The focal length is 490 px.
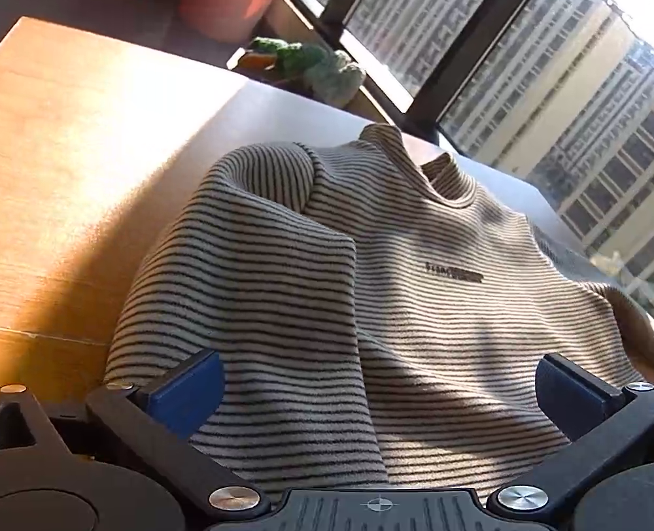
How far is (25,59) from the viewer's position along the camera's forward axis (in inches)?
10.10

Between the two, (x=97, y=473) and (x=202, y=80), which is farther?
(x=202, y=80)

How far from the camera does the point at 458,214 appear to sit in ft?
1.09

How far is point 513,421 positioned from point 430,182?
192 mm

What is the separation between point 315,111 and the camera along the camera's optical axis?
40.4 cm

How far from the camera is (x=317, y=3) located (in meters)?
1.88

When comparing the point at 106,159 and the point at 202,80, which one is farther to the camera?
the point at 202,80

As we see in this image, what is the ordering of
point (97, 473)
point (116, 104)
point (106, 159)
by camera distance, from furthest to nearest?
point (116, 104), point (106, 159), point (97, 473)

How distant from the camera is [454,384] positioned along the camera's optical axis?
223mm

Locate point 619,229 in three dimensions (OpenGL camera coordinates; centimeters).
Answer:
(68.8, 7.9, -100.7)

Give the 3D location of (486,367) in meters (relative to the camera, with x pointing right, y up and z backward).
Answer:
(0.085, -0.056, -0.251)

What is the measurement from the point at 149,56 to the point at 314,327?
0.27 metres

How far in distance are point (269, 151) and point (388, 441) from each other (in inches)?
5.72

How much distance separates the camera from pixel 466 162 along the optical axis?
50.8cm

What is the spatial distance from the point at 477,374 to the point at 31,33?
1.212 ft

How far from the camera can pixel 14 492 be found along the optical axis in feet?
0.18

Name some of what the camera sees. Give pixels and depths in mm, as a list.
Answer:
- wooden table [17,173]: 202 mm

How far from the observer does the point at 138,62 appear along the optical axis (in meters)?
0.32
